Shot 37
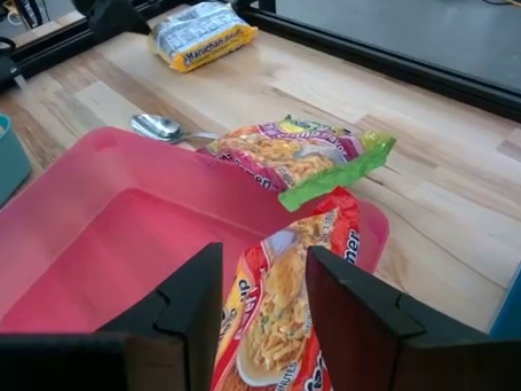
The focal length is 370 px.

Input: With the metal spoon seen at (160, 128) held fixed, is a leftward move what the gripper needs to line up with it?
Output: yes
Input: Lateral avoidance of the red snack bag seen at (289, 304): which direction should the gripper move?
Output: left
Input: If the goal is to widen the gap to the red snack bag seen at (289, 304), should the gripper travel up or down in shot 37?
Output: up
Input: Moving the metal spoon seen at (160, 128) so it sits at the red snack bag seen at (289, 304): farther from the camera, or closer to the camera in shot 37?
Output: closer
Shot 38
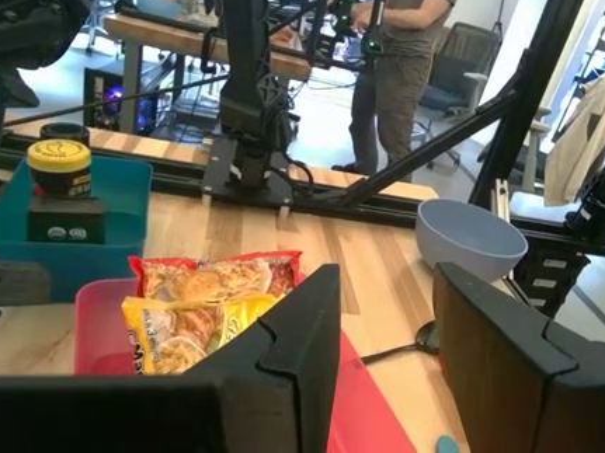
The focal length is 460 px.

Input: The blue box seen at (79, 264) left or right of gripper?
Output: left
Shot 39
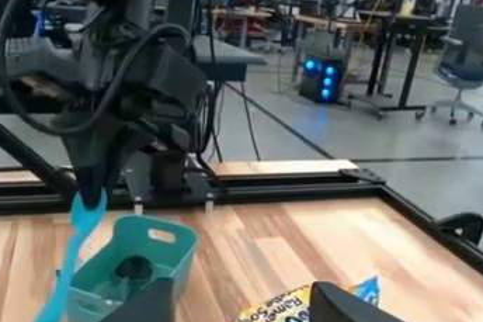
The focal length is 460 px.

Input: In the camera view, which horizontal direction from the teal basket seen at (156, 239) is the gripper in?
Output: right
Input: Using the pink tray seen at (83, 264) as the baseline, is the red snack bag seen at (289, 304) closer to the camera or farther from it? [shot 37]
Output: closer
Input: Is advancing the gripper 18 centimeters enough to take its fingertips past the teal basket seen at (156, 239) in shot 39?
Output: no
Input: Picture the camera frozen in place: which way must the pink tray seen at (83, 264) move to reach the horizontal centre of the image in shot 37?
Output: right
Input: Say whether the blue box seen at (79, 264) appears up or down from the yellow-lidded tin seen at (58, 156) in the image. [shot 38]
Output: down
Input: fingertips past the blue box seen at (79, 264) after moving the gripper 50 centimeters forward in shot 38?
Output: yes
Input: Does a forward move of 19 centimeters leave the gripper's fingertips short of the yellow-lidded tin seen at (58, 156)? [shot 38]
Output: yes
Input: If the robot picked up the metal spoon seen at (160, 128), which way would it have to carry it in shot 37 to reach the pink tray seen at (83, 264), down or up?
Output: down
